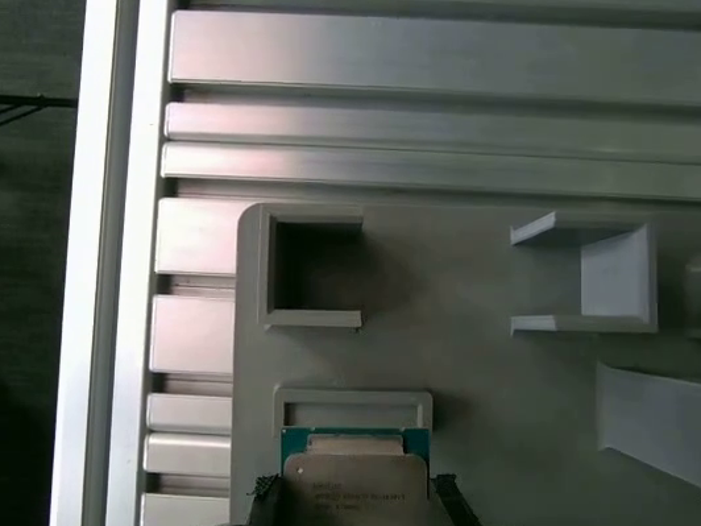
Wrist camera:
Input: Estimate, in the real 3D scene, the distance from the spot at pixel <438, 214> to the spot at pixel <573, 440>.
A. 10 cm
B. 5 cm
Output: A
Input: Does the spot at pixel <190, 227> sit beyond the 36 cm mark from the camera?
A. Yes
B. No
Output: B
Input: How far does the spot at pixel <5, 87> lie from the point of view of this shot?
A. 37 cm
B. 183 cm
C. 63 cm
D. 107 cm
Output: D
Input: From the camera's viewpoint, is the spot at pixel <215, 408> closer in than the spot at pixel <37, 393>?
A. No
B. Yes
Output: B
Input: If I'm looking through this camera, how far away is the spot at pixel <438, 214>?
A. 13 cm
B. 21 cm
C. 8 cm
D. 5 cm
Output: B
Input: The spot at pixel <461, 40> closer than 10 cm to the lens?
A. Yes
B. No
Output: B
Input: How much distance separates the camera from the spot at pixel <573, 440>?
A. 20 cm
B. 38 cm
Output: A
